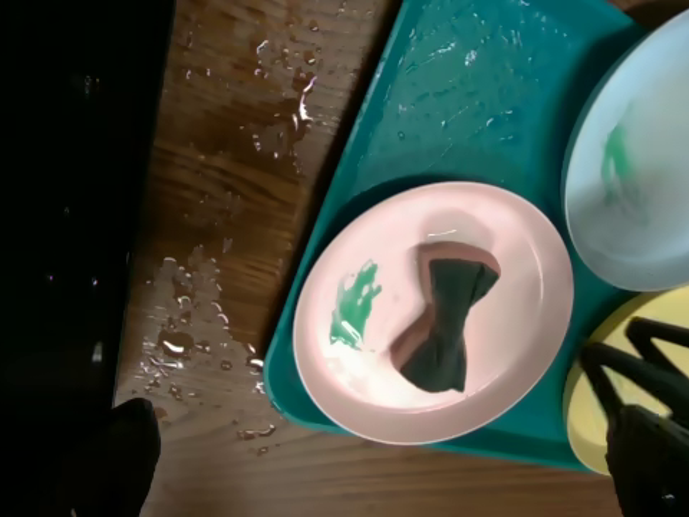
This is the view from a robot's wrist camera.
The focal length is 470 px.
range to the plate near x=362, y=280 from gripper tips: 19.5 centimeters.
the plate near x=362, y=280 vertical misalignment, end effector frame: 6.7 centimeters down.
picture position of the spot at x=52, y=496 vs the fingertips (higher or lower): Lower.
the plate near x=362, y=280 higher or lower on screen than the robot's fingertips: Higher.
